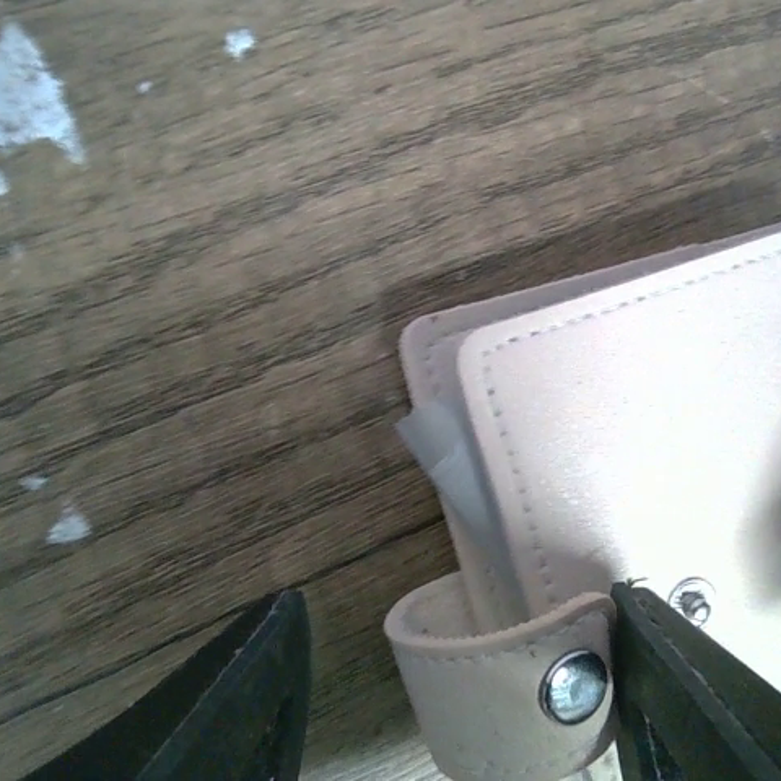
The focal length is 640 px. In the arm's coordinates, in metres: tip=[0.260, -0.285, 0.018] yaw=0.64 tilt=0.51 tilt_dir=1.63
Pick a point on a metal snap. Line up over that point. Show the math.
Metal snap: at (575, 682)
Going straight down, the gripper lands at: (458, 628)
Error right in the picture ~ 0.010 m
Error up in the picture ~ -0.001 m
Picture right, in the arm's axes = (cos(yaw), sin(yaw)) = (cos(0.64), sin(0.64)) = (0.802, 0.597)
Picture up, in the arm's axes = (-sin(yaw), cos(yaw)) = (-0.597, 0.802)
Move = error right * picture right + error up * picture up = 0.010 * (0.802, 0.597) + (-0.001) * (-0.597, 0.802) = (0.009, 0.005) m
Goal = tip + move = (0.260, -0.285) + (0.009, 0.005) = (0.269, -0.280) m
Distance to move = sqrt(0.009**2 + 0.005**2) = 0.010 m
Lined up before the move (within 0.02 m)? 0.010 < 0.02, so yes
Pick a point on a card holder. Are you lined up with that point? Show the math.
Card holder: at (663, 427)
Going straight down, the gripper lands at: (458, 628)
Error right in the picture ~ 0.030 m
Error up in the picture ~ 0.030 m
Picture right, in the arm's axes = (cos(yaw), sin(yaw)) = (cos(0.64), sin(0.64)) = (0.802, 0.597)
Picture up, in the arm's axes = (-sin(yaw), cos(yaw)) = (-0.597, 0.802)
Move = error right * picture right + error up * picture up = 0.030 * (0.802, 0.597) + 0.030 * (-0.597, 0.802) = (0.006, 0.042) m
Goal = tip + move = (0.260, -0.285) + (0.006, 0.042) = (0.266, -0.243) m
Distance to move = sqrt(0.006**2 + 0.042**2) = 0.042 m
Lined up (within 0.02 m)? 0.042 >= 0.02, so no
